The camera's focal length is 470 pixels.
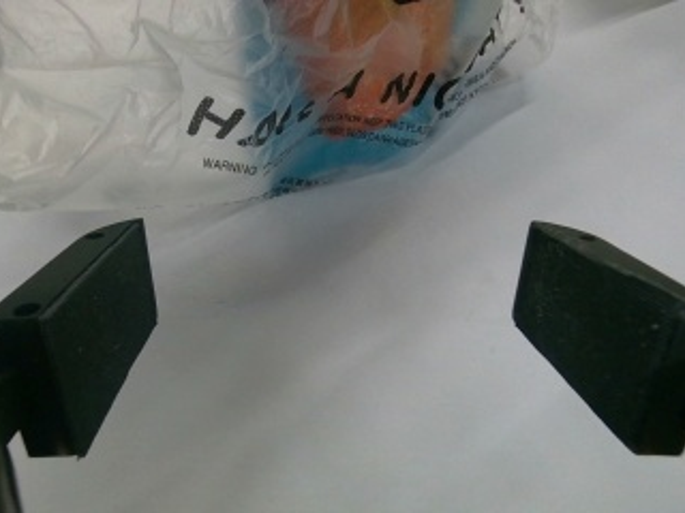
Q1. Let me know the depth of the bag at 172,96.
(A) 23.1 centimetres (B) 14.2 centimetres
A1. B

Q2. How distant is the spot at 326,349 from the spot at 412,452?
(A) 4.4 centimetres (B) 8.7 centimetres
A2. A

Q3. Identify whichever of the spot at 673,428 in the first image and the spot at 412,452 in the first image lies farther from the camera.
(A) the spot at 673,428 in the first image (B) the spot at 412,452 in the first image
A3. B

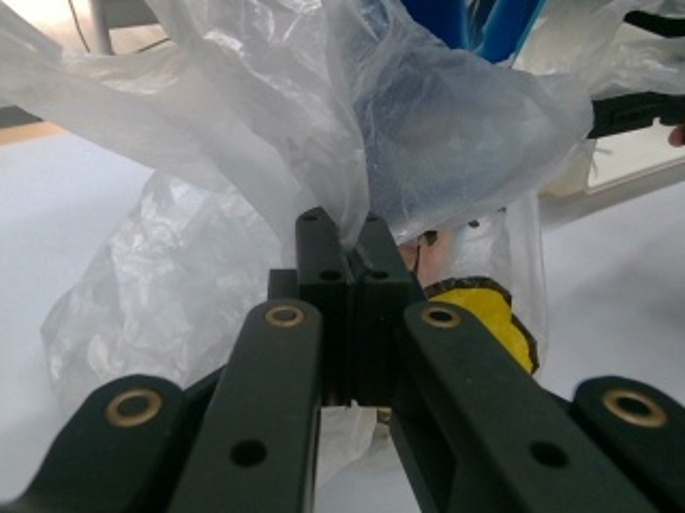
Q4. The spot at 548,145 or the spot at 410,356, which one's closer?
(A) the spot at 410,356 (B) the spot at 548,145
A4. A

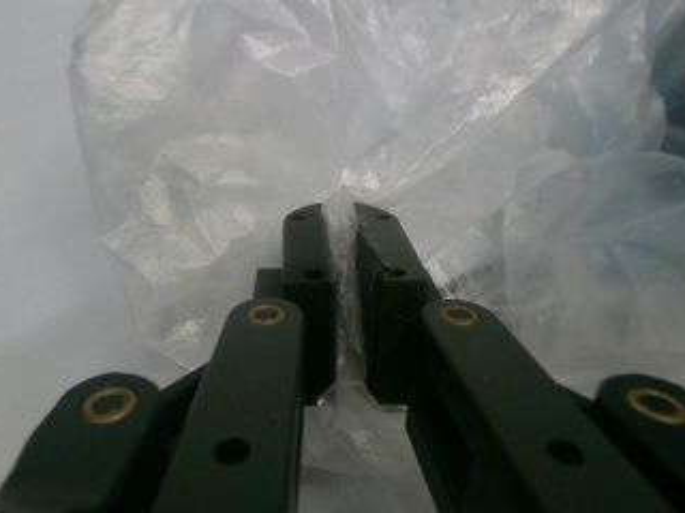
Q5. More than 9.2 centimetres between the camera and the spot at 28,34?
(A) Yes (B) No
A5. A

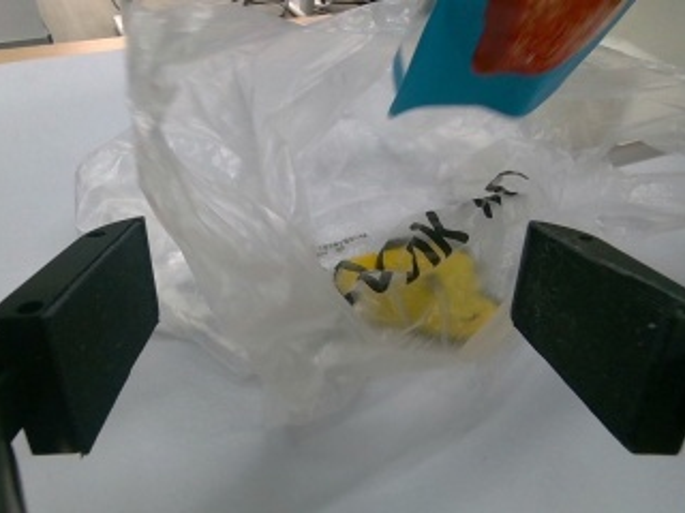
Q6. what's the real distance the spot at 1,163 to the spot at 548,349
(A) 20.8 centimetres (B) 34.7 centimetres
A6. B

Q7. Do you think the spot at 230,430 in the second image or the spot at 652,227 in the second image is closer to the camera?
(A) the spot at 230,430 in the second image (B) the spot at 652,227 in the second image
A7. A

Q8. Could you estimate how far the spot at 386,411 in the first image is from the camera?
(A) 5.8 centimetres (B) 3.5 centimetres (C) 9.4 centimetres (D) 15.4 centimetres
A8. D

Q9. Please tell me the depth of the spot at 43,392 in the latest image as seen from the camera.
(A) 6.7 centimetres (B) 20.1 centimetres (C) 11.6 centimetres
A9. A

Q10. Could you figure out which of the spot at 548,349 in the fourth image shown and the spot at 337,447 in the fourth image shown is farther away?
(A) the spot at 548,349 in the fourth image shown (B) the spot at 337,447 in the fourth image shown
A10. B

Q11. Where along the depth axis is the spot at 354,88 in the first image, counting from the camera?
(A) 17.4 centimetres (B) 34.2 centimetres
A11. A

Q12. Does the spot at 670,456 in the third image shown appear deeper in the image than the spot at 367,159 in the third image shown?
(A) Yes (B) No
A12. B

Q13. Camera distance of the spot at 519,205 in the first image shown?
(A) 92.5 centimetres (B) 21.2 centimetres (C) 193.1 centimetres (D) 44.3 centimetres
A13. B

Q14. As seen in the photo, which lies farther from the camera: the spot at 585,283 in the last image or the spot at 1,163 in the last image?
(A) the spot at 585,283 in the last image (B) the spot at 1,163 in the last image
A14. B

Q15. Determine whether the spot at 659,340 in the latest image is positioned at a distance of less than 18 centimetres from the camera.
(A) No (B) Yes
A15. B

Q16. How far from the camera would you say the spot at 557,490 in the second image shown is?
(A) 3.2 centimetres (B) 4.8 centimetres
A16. B

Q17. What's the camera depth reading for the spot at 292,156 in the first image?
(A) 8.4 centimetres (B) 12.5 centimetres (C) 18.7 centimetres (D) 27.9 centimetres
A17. C

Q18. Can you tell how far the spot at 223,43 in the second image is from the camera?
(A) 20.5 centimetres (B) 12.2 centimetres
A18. B

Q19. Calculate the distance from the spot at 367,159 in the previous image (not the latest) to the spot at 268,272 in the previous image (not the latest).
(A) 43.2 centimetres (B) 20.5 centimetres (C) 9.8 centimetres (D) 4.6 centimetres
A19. D

